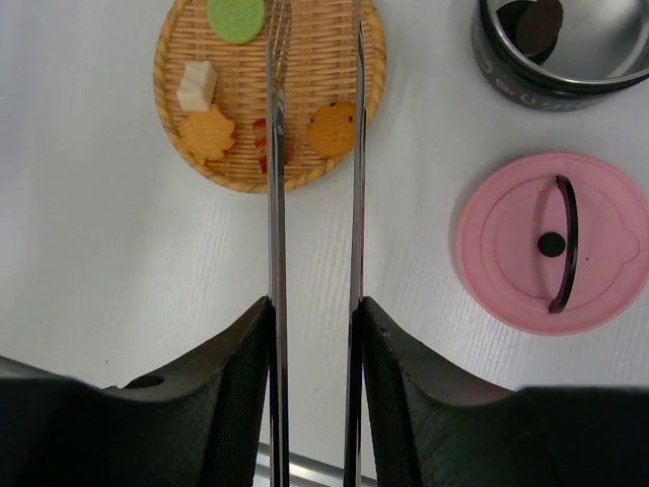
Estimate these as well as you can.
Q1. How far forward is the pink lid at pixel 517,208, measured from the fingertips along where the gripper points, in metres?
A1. About 0.109 m

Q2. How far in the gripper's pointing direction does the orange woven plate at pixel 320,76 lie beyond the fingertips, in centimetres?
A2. About 20.2 cm

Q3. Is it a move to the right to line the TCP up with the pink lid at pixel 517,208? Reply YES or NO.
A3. YES

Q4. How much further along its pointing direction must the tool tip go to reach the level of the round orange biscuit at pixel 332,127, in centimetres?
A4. About 16.0 cm

